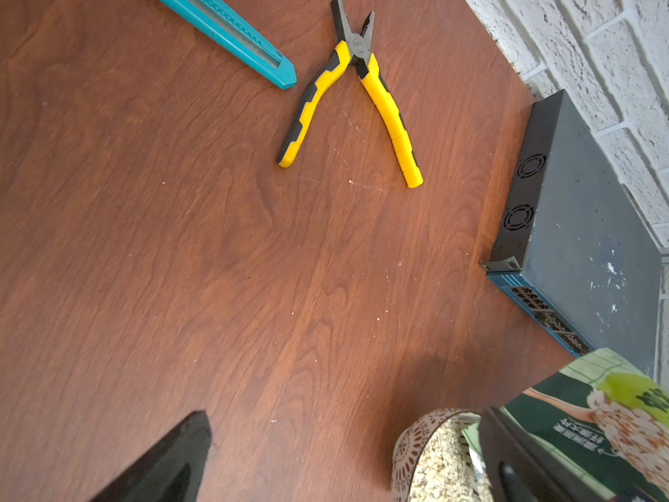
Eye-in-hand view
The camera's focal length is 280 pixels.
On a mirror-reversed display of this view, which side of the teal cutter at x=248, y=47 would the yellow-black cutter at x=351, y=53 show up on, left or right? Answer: left
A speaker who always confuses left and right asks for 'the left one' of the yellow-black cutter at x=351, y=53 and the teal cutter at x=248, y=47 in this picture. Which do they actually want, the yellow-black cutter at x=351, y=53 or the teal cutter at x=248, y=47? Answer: the yellow-black cutter
